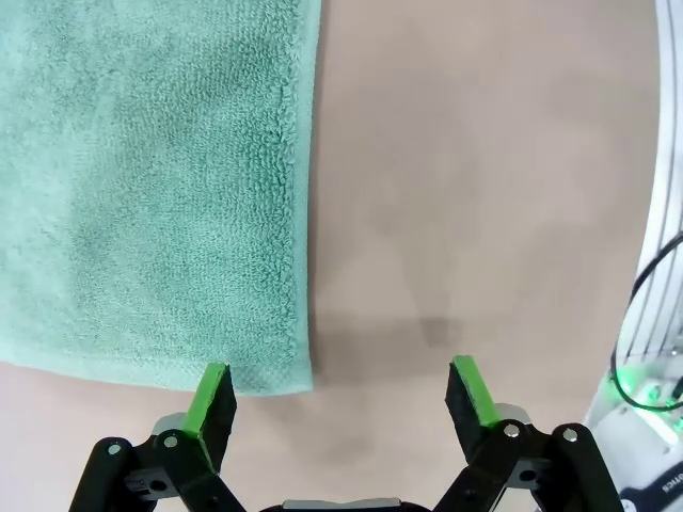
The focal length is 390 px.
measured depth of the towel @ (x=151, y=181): 131 mm
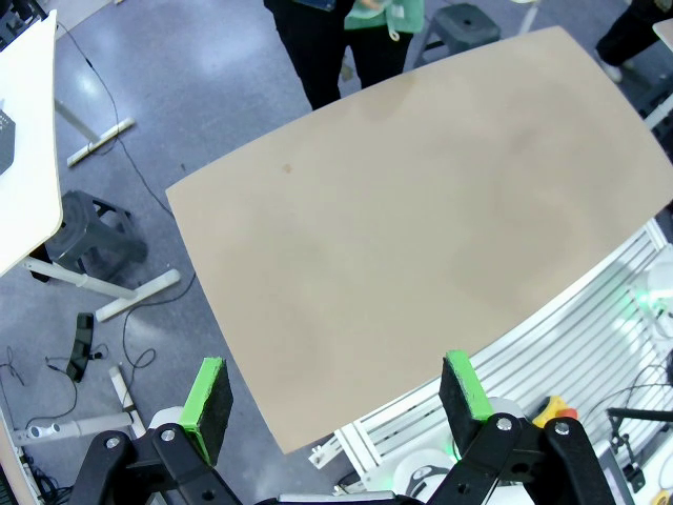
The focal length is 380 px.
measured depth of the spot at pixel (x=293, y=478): 1402 mm
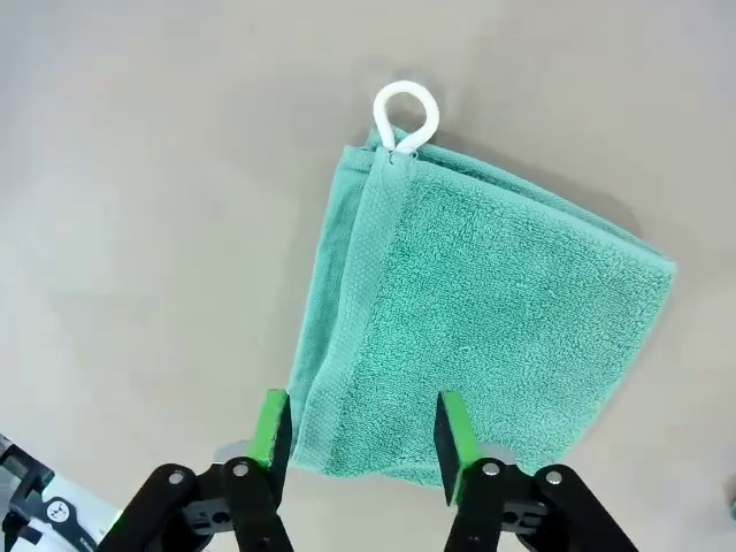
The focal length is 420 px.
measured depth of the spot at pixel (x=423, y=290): 190 mm
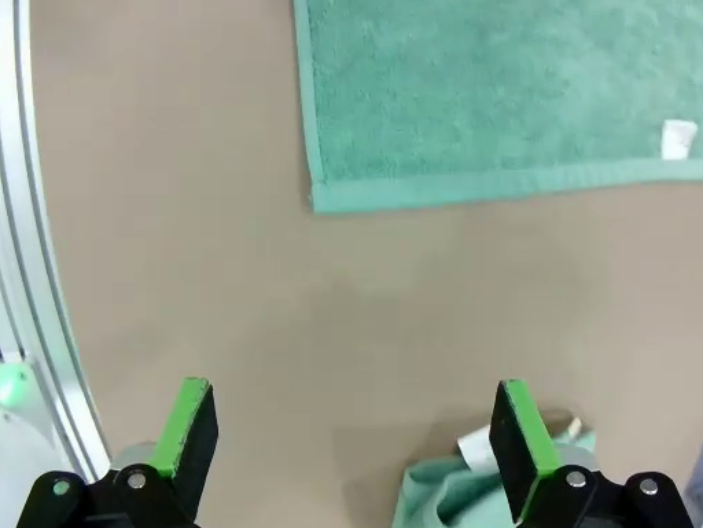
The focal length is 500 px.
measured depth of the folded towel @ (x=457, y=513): 319 mm
